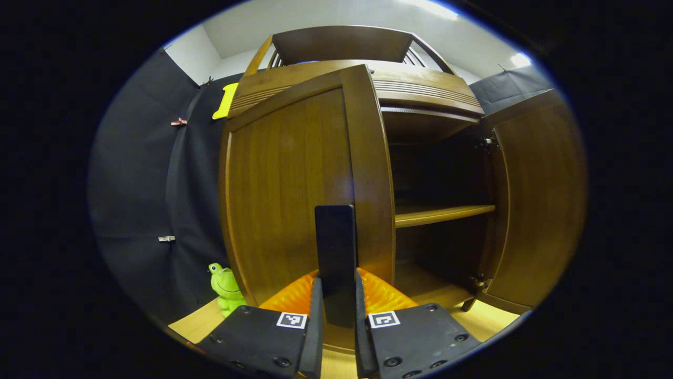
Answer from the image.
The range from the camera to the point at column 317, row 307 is 78 millimetres.
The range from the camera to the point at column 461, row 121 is 260 millimetres.
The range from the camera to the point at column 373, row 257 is 150 millimetres.
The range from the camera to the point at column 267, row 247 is 208 millimetres.
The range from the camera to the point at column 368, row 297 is 86 millimetres.
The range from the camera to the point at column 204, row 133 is 657 millimetres.
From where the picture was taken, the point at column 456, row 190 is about 391 millimetres away.
